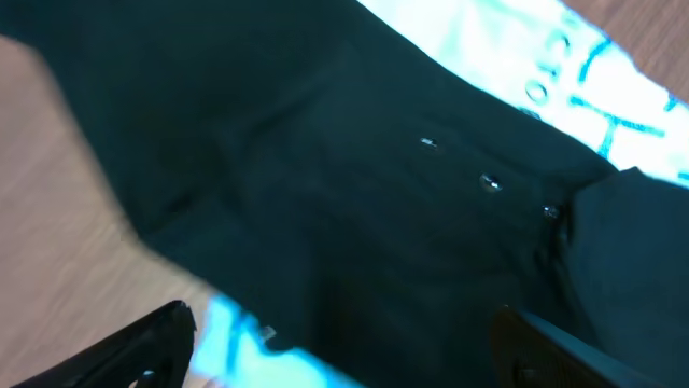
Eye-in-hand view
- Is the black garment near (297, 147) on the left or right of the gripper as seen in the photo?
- Left.
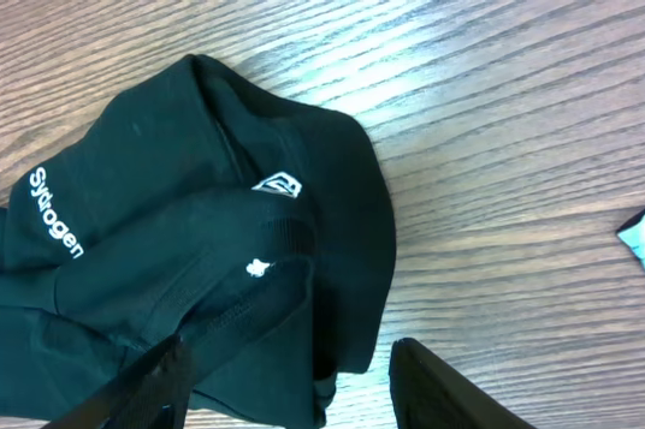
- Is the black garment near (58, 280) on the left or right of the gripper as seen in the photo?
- Left.
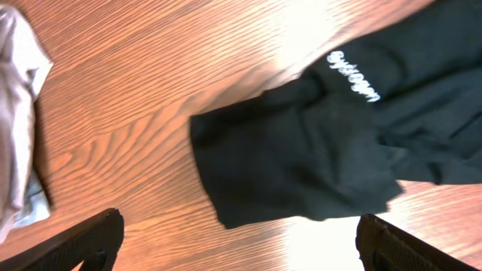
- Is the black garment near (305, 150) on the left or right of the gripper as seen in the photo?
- Right.
